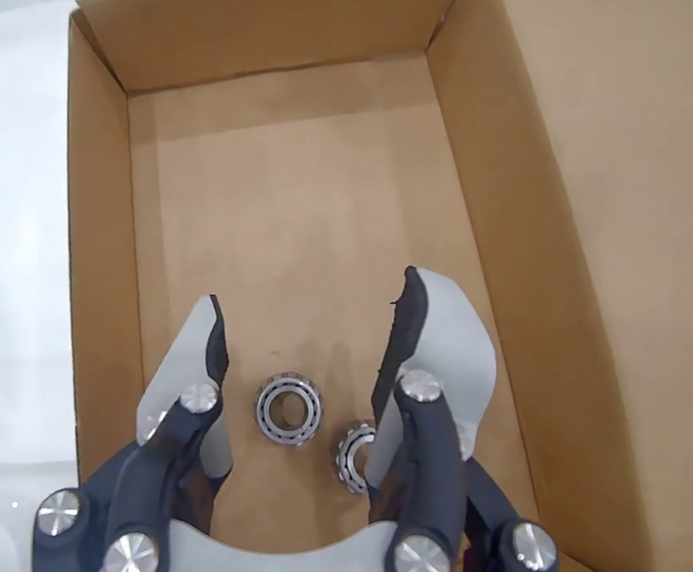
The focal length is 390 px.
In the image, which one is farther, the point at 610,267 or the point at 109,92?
the point at 109,92

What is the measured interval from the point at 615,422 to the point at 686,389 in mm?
29

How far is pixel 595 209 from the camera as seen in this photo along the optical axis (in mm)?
173

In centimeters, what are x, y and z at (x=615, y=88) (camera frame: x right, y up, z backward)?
(11.9, 8.8, -18.2)

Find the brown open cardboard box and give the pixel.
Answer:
[291,195]

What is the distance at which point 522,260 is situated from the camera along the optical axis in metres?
0.202

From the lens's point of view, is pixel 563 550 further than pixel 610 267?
Yes

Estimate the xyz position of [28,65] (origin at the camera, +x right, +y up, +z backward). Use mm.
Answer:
(-222, 156, -241)

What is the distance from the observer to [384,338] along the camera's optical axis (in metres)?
0.217

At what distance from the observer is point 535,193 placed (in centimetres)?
19.0

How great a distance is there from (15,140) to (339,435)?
27.9 centimetres

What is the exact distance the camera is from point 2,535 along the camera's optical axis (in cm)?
17.4

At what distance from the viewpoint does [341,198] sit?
9.18 inches

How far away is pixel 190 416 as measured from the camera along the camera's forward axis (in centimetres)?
7.9

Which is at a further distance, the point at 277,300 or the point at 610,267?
the point at 277,300

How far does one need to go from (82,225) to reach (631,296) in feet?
0.764

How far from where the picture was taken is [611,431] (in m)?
0.161

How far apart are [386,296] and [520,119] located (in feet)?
0.356
